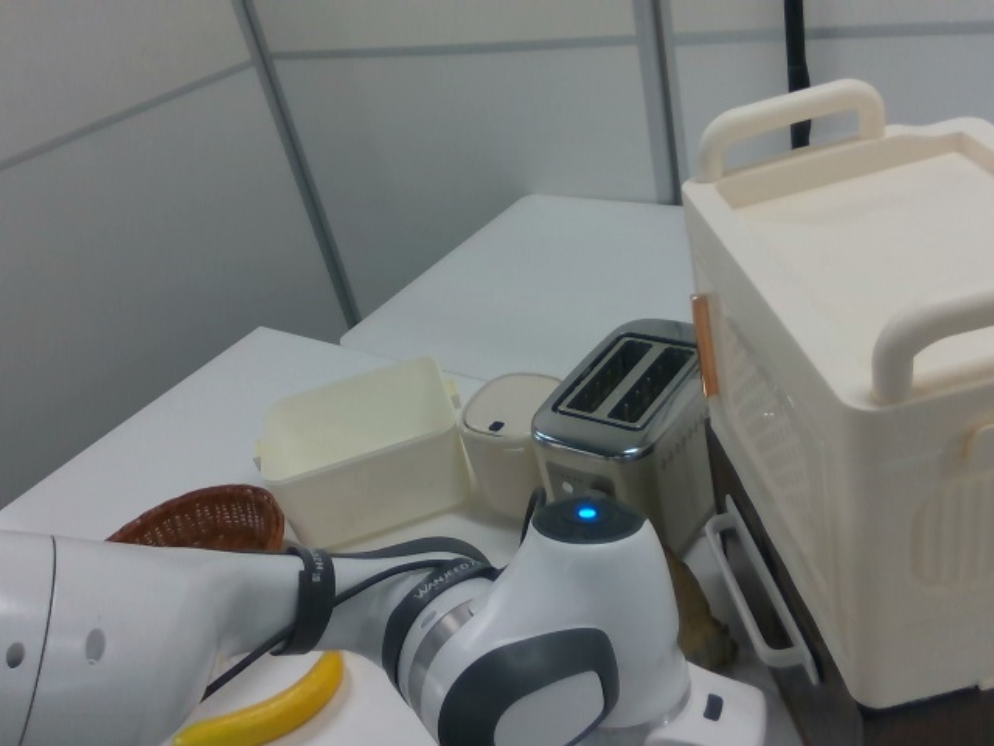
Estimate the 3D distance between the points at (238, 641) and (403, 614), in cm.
10.1
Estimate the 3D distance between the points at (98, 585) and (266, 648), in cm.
17.4
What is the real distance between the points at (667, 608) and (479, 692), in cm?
13.1
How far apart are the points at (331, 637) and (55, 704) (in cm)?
21.9
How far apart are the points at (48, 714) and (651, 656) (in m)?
0.33
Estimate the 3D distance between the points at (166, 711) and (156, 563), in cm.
7.0
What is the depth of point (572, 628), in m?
0.55
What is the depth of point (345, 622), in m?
0.61
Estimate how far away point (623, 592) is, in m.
0.56
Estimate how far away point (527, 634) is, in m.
0.54
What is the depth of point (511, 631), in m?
0.54
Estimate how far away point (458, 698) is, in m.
0.53
